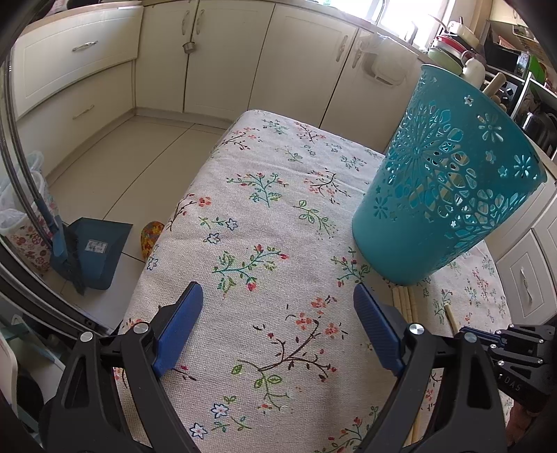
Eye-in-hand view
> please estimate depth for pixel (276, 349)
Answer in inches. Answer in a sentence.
In camera coordinates, pixel (276, 349) has a depth of 4.4 in.
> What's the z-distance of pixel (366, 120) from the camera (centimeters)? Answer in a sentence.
Measured from the camera, pixel (366, 120) is 89.6 cm away.
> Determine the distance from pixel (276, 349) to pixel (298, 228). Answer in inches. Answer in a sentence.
Taking depth into account, pixel (276, 349) and pixel (298, 228) are 3.9 in apart.
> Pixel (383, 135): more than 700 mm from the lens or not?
yep
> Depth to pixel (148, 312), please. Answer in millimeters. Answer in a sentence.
Pixel (148, 312) is at a depth of 102 mm.
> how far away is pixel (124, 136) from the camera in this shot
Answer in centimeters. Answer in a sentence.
The distance between the lens and pixel (124, 136) is 87.4 cm.
